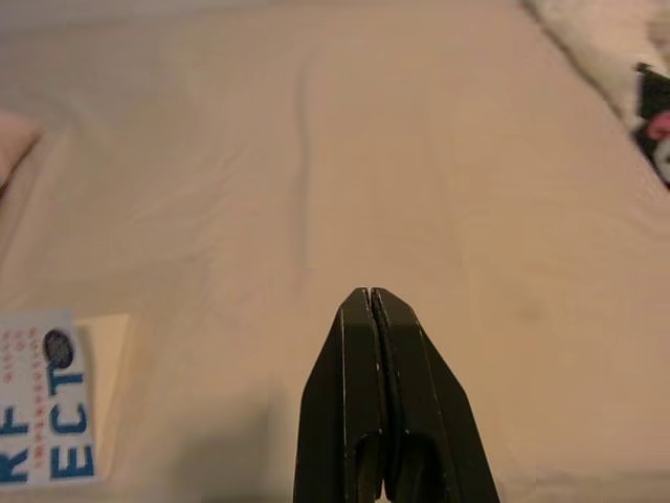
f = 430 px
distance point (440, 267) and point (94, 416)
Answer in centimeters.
34.3 centimeters
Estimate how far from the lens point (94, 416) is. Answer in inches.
14.6 inches
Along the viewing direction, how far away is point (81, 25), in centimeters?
86.7 centimeters
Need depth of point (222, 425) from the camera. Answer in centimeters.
36.5 centimeters
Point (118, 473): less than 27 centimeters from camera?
no
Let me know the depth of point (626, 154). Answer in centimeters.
53.3 centimeters
